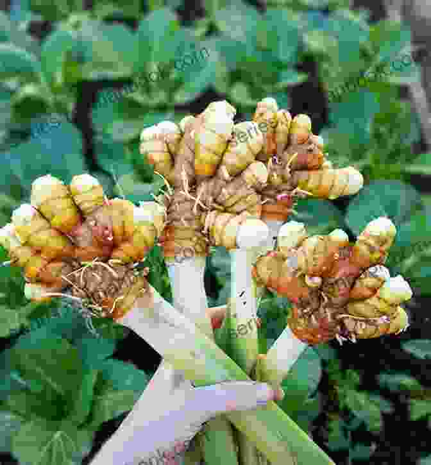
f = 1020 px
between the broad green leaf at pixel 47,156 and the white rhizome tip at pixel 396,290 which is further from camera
the broad green leaf
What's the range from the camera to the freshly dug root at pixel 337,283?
about 78.8cm
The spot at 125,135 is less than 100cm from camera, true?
no
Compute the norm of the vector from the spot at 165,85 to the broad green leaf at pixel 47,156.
about 32.8cm
